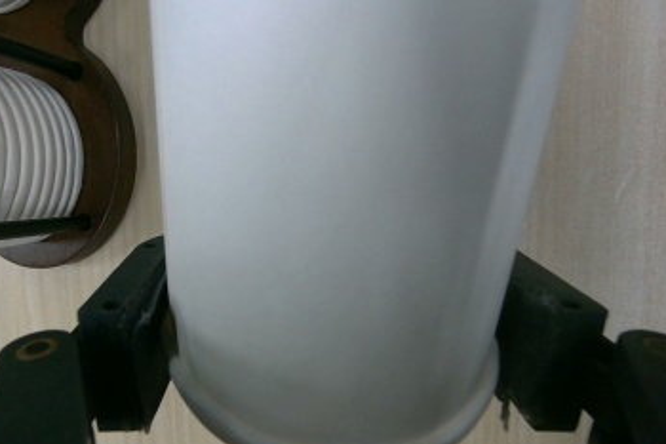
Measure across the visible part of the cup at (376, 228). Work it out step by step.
Real size ≈ 4.8 cm
Endpoints: (166, 228), (520, 228)
Size in the image = 520 - 166 = 354 px
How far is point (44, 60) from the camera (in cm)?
15.9
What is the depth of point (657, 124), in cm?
12.0
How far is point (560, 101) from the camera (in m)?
0.128
